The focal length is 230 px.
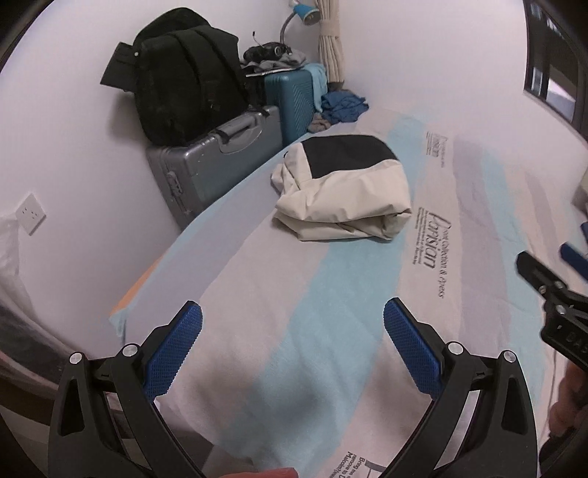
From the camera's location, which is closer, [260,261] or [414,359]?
[414,359]

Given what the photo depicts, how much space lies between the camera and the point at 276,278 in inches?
14.94

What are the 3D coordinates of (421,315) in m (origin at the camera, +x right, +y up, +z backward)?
(0.195, -0.113, -0.291)

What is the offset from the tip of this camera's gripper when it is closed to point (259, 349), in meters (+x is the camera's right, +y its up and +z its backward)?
(-0.047, -0.121, -0.168)

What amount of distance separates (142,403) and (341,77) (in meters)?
1.240

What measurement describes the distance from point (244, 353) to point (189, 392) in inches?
4.32

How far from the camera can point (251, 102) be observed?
684 mm

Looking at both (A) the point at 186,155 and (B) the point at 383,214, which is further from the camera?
(A) the point at 186,155

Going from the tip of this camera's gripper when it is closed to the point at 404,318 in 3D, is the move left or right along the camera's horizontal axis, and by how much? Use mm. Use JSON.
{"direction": "right", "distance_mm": 48}

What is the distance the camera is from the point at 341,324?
0.986 ft

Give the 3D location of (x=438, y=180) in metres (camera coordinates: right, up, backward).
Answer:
(0.458, 0.189, -0.586)

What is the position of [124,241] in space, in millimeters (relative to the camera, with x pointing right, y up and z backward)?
(-587, 0, -638)

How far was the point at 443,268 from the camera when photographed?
350mm

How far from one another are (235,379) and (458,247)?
476mm

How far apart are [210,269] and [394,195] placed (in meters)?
0.376

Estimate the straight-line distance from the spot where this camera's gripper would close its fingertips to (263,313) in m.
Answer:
0.226

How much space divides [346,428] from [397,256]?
0.295m

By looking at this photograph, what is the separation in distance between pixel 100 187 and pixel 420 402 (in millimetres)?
908

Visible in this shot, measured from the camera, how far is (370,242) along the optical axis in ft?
1.324

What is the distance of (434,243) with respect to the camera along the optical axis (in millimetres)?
394

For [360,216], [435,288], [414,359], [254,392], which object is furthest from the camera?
[360,216]

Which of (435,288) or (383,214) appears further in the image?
(383,214)

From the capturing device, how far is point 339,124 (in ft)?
2.938

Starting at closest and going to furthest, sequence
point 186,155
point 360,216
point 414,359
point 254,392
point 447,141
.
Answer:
point 414,359 → point 254,392 → point 360,216 → point 186,155 → point 447,141

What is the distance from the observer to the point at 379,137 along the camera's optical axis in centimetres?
79.7

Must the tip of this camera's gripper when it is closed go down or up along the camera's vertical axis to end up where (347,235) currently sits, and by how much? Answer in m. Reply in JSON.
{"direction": "up", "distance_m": 0.045}

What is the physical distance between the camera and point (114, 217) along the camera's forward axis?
0.578 metres
